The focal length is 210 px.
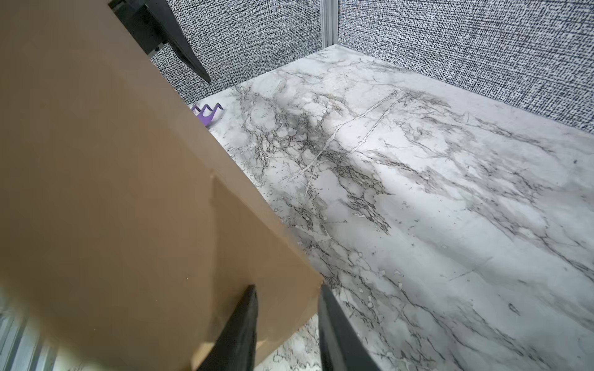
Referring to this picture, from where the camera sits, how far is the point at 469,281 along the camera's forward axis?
202mm

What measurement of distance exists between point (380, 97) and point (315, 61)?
26.7cm

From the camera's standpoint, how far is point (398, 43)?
1.720 ft

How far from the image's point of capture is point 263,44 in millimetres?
648

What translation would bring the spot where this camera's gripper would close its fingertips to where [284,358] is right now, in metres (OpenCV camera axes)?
(-0.003, 0.105, 0.096)

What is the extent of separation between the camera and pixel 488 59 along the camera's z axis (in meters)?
0.38

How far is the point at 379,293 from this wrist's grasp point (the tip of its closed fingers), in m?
0.16

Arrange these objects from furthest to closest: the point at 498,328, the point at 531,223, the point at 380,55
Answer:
the point at 380,55
the point at 531,223
the point at 498,328

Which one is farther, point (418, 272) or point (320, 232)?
point (320, 232)

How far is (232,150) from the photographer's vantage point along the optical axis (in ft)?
1.33

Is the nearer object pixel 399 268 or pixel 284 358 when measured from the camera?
pixel 284 358

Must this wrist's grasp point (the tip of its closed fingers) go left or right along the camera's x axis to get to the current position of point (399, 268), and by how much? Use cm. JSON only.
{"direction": "right", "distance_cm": 11.9}

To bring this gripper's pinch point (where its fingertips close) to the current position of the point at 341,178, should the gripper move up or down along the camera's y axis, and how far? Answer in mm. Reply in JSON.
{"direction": "up", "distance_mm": 49}

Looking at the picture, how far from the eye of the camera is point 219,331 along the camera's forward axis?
0.08m

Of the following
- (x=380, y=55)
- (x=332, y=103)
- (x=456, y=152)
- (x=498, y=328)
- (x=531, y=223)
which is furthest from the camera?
(x=380, y=55)

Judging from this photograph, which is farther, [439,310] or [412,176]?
[412,176]

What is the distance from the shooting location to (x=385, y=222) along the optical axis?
0.840 ft

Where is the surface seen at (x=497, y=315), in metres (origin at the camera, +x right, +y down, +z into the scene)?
(0.183, 0.113, 0.182)

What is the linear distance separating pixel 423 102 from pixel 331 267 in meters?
0.35

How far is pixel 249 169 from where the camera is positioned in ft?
1.19

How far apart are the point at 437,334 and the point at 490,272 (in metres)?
0.08

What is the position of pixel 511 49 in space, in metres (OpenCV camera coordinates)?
(0.379, -0.203, 0.353)

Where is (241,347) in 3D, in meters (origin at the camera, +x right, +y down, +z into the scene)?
(-0.014, 0.048, 0.063)

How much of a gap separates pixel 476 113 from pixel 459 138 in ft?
0.25

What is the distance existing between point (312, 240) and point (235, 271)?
0.18 metres

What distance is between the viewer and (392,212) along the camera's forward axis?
0.861 feet

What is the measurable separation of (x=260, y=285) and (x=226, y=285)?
2.1cm
